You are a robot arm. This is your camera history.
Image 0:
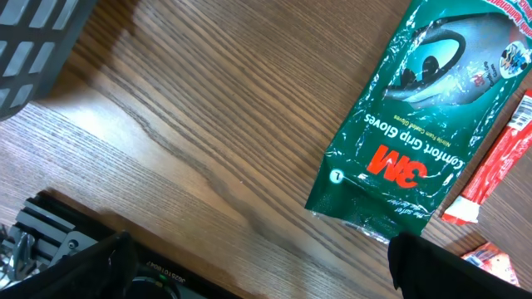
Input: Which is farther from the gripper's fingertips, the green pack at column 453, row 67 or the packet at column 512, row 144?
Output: packet
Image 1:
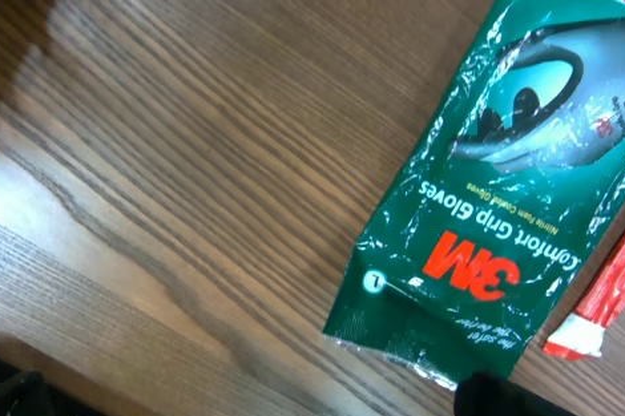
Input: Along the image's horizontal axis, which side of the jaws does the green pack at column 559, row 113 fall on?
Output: right
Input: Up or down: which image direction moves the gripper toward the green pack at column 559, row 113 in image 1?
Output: up
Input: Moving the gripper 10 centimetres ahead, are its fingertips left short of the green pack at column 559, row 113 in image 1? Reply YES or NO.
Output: YES
